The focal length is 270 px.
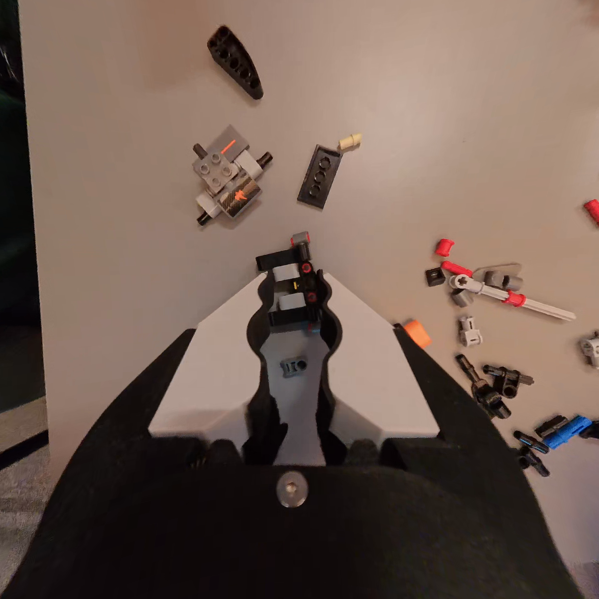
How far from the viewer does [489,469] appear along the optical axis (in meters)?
0.057

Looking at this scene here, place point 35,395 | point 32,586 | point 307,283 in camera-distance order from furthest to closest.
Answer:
point 35,395, point 307,283, point 32,586

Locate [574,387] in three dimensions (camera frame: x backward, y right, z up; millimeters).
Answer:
(-149, 148, -48)

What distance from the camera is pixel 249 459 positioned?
0.163 m

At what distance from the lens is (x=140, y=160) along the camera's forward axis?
165mm

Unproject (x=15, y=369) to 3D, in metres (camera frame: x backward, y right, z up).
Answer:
(-0.237, -0.254, -0.062)

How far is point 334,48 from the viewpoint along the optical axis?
153 mm

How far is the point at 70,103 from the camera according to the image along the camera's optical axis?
167 mm

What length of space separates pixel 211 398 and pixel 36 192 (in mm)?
201

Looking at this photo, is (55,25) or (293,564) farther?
(55,25)

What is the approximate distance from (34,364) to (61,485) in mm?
270

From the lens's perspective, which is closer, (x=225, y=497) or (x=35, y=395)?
(x=225, y=497)

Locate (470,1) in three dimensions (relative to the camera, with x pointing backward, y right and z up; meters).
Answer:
(-0.146, 0.090, 0.158)

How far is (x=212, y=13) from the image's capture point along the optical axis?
158 mm

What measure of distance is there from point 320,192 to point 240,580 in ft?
0.511

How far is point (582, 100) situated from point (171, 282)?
245 millimetres

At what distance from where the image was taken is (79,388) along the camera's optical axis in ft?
0.570

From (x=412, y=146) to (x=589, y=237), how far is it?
10.4 cm

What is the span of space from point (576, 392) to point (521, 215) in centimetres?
10.0

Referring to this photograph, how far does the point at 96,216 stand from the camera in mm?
169

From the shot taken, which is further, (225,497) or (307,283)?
(307,283)

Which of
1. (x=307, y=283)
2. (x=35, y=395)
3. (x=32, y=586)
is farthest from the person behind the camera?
(x=35, y=395)

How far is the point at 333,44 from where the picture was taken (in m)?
0.153
